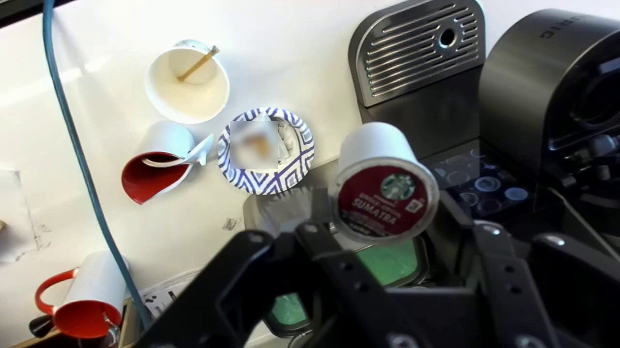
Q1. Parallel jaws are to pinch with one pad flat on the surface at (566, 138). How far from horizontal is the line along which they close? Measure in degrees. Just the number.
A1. 84

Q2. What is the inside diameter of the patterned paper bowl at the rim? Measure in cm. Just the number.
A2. 13.7

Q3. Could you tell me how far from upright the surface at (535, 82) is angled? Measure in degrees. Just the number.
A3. 2

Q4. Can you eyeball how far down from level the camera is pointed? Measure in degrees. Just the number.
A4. 55

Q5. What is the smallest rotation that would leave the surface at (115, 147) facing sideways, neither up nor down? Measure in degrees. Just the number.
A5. 90

